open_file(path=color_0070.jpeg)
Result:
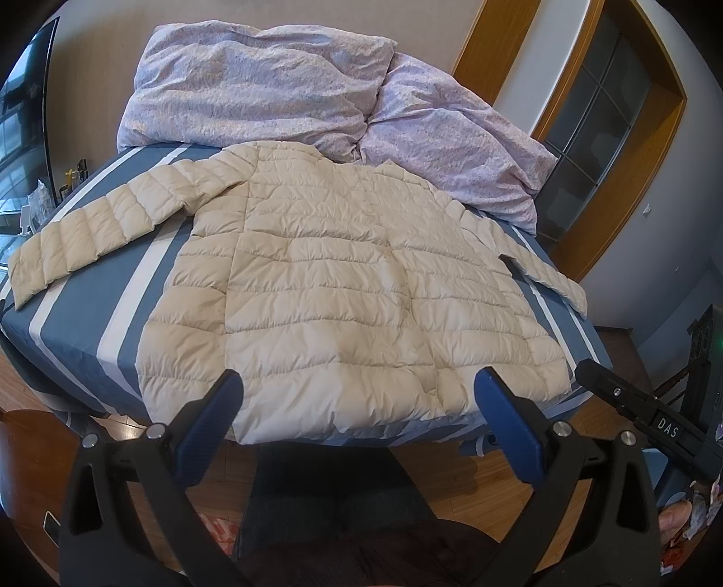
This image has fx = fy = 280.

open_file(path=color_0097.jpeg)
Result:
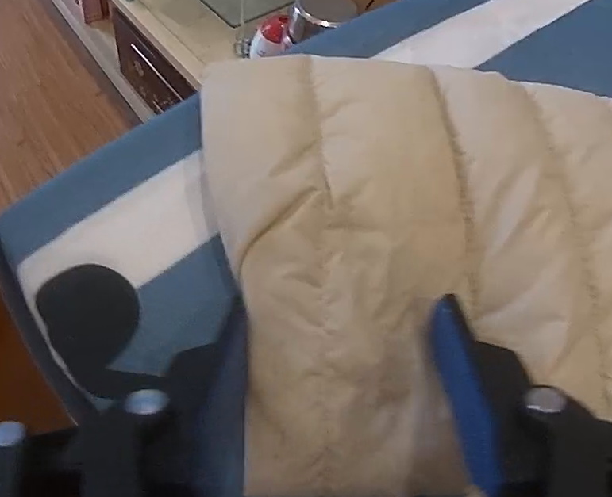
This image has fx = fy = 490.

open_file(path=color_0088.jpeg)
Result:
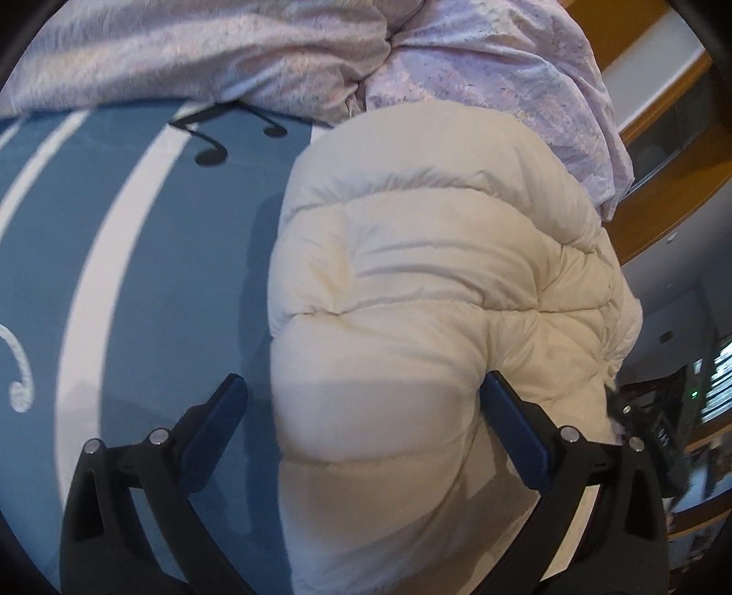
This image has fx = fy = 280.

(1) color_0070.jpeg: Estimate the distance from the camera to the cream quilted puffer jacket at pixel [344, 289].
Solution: 0.284 metres
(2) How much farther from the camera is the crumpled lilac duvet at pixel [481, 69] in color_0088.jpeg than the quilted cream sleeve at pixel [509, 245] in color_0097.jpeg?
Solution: 0.070 metres
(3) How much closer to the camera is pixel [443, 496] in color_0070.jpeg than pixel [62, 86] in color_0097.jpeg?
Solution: 0.317 metres
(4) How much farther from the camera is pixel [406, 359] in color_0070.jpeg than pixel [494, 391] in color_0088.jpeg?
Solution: 0.162 metres
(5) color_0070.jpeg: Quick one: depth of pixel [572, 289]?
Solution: 0.549 metres
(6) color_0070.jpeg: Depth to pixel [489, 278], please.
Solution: 0.408 metres
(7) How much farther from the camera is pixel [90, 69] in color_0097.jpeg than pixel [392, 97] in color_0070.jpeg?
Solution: 0.617 metres
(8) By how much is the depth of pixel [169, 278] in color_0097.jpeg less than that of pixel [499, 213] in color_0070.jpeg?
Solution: 0.563 metres
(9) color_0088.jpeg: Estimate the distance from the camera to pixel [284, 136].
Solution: 0.210 metres
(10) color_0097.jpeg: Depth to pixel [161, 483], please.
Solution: 0.068 metres
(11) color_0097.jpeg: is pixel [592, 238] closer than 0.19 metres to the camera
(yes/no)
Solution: Yes
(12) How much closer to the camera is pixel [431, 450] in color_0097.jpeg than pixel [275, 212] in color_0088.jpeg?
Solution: 0.058 metres
